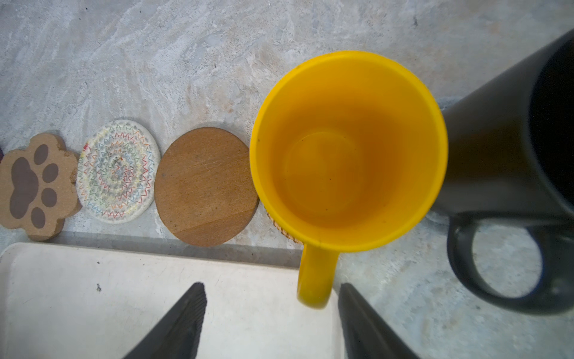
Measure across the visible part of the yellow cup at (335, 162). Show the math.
Actual size: about 7.8 cm
Edge pixels: (271, 91), (400, 235)
Apparent size = sqrt((400 - 271)^2 + (235 - 91)^2) = 193 px
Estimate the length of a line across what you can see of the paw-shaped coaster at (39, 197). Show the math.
Actual size: about 11.9 cm
Edge pixels: (40, 133), (40, 240)
Apparent size = 240 - 133 = 107 px
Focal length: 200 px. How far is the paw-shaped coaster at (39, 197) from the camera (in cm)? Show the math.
Depth = focal length * actual size / apparent size = 200 * 11.9 / 107 = 22.2 cm
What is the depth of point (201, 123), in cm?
21.4
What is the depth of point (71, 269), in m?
0.224
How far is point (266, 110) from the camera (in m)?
0.095
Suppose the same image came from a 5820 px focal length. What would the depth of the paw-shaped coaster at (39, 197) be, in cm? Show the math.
Depth = focal length * actual size / apparent size = 5820 * 11.9 / 107 = 647.3 cm
